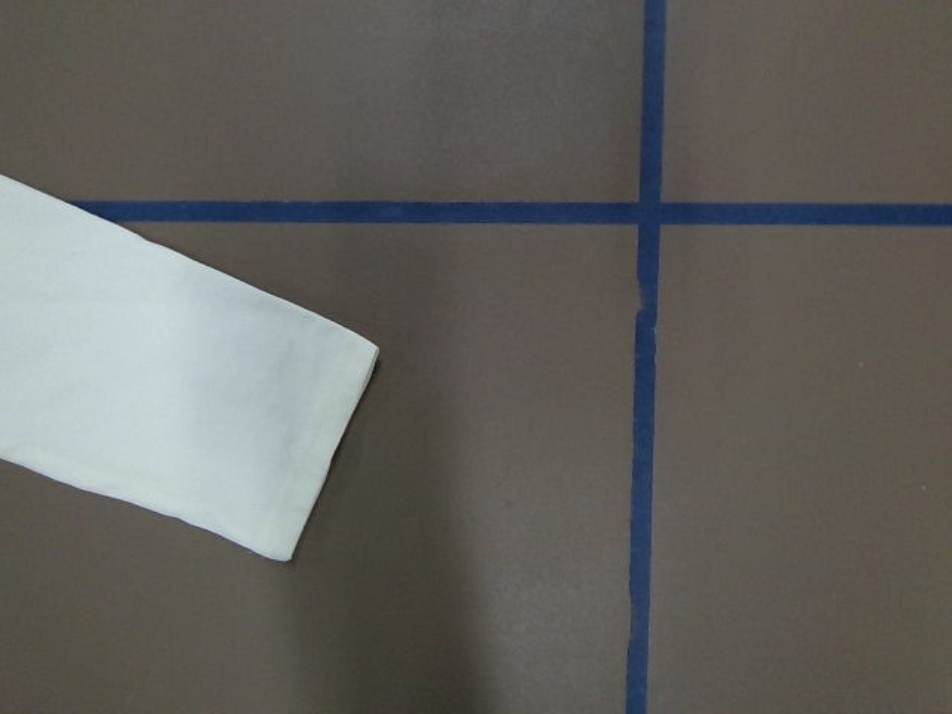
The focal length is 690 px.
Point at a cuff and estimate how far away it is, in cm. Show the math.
Location: (316, 473)
Edge pixels: (266, 556), (363, 337)
Span in the image = sqrt((363 - 266)^2 + (556 - 337)^2) = 240 px
True span ≈ 11.7 cm
Distance from the camera = focal length * true span / span in the image = 690 * 11.7 / 240 = 33.6 cm
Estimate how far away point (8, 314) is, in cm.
33.7
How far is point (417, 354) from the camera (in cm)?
33.2
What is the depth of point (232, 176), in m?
0.33
